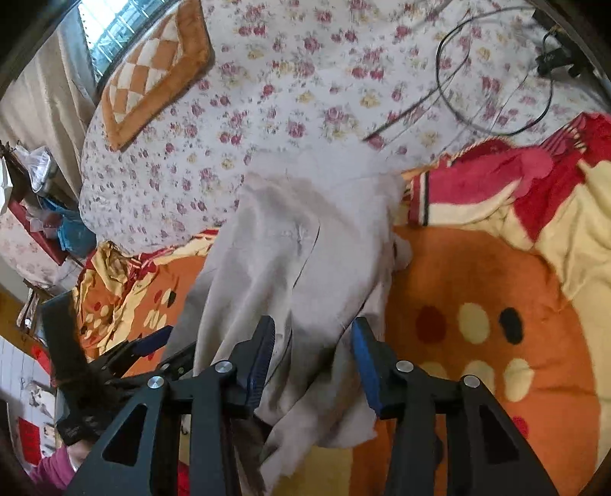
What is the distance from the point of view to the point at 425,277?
206 mm

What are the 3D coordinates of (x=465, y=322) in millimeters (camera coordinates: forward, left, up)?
(160, -130, -52)

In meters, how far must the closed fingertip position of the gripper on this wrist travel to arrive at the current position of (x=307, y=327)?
0.005

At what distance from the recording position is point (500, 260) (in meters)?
0.18

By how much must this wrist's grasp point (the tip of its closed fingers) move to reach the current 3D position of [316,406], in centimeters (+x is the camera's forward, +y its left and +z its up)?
(-1.7, -0.2, -4.5)

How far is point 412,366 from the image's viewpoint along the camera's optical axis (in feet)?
0.24

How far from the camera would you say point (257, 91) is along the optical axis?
13.16 inches

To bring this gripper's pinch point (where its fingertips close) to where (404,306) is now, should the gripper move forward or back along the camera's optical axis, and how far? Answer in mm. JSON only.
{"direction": "forward", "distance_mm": 67}

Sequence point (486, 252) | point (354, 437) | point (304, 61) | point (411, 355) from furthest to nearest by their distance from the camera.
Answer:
point (304, 61)
point (486, 252)
point (411, 355)
point (354, 437)

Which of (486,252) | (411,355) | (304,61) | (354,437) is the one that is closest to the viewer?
(354,437)

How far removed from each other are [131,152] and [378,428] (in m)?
0.73

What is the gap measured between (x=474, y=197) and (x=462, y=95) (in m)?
0.17

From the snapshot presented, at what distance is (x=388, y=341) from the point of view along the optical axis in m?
0.18

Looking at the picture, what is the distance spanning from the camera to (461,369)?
138 millimetres

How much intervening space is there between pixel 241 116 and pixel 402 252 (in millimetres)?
359

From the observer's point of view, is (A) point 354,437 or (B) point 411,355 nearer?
(A) point 354,437

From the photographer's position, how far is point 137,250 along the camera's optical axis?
58.9cm

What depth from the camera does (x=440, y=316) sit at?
175 millimetres

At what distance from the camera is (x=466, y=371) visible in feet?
0.44

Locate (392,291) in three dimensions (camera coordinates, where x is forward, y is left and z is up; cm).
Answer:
(21.2, -7.8, -3.0)

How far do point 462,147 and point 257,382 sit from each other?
0.38 m

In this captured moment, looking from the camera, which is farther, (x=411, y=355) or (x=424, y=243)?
(x=424, y=243)

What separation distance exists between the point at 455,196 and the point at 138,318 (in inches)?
23.62

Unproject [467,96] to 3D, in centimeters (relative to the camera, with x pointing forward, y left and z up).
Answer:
(21.8, -23.0, 23.9)

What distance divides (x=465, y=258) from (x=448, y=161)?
0.15 meters

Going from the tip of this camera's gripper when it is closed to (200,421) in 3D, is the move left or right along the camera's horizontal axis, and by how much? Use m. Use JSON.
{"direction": "left", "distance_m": 0.031}

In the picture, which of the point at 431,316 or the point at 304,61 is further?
the point at 304,61
